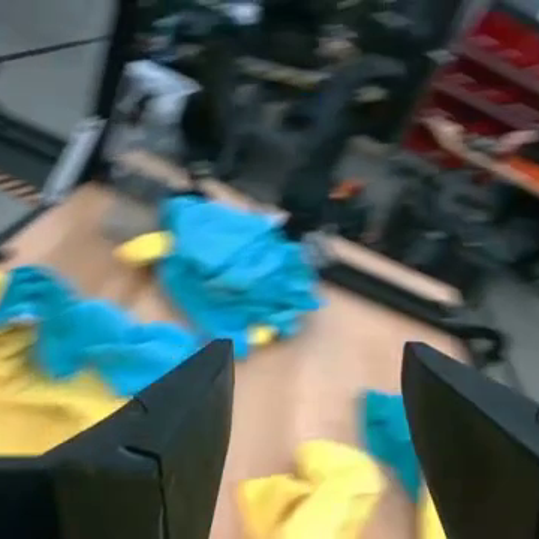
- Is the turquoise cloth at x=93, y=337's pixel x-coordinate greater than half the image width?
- no
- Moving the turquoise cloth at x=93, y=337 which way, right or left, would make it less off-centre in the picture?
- right
